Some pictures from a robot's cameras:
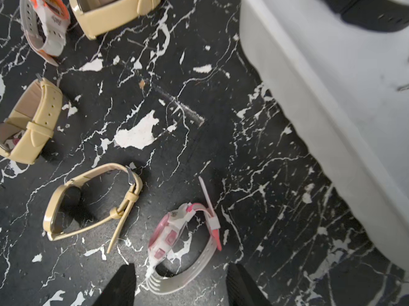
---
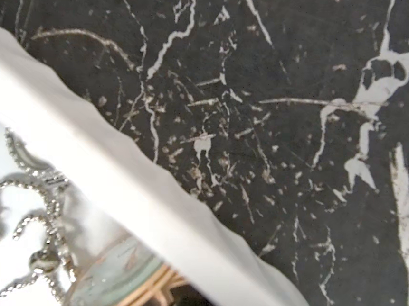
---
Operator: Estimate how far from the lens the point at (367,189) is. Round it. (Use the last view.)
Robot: 12 cm
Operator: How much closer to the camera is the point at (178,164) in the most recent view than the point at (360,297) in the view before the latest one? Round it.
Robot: 4 cm
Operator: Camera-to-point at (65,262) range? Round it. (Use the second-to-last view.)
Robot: 16 cm
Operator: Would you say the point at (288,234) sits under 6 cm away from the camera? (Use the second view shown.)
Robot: no
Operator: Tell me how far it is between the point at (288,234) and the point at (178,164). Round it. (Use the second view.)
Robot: 5 cm
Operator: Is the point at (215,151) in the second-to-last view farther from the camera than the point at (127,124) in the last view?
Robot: yes
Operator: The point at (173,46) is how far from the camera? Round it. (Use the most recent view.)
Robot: 11 cm
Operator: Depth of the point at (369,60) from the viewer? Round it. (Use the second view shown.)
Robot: 11 cm
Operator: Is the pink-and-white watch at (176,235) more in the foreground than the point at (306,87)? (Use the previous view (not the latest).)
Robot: no
